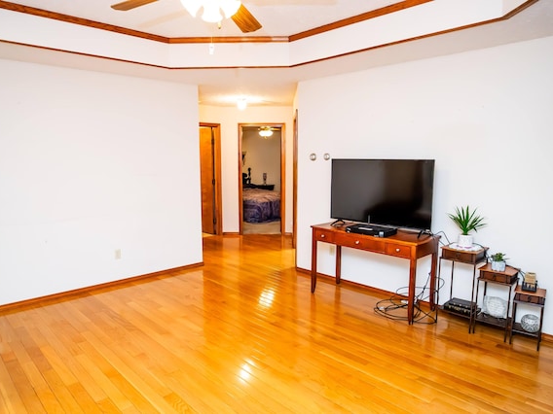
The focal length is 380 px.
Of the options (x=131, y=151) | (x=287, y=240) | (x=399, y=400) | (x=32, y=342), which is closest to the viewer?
(x=399, y=400)

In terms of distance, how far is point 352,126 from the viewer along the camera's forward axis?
14.0 ft

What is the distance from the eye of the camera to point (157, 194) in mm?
4674

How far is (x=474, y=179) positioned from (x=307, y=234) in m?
2.06

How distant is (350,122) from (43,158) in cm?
328

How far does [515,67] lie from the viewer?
124 inches

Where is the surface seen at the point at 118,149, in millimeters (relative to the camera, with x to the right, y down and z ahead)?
(-1824, -668, 4297)

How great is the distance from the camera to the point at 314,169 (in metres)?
4.68

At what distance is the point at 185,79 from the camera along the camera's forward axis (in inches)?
178

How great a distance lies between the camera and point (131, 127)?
4386mm

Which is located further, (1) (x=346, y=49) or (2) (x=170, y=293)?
(2) (x=170, y=293)

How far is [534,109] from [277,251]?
393 cm

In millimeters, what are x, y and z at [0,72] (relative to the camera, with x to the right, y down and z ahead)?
(-2599, -1270, 3479)

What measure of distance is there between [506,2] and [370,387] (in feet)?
8.80

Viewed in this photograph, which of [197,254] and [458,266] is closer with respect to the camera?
[458,266]

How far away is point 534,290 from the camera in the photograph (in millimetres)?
2991

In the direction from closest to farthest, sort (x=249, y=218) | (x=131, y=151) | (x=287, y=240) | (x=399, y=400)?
(x=399, y=400) < (x=131, y=151) < (x=287, y=240) < (x=249, y=218)

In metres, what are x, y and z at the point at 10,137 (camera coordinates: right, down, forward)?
(-2.57, -0.67, 3.57)

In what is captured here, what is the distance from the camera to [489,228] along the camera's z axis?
11.1ft

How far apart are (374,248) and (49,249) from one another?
3.31m

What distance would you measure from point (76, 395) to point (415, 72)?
387 cm

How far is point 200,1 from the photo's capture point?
192 centimetres

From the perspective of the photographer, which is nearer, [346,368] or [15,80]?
[346,368]
